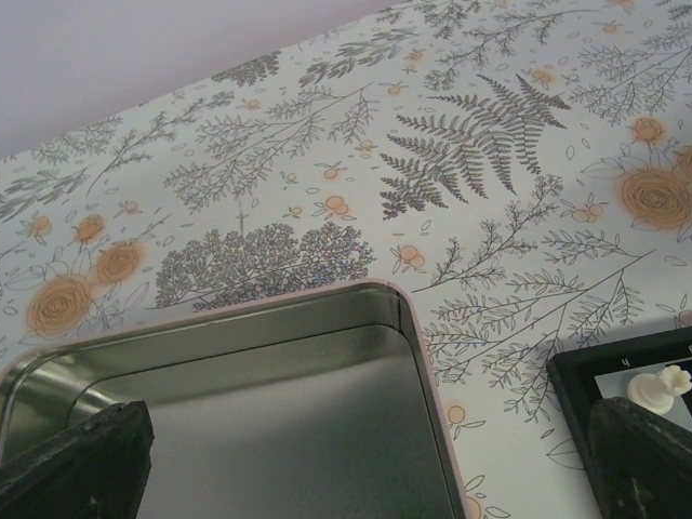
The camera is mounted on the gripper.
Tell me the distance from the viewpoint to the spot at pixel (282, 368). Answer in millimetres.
around 245mm
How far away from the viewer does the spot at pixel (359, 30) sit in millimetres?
around 385mm
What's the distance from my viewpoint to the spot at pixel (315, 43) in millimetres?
around 383mm
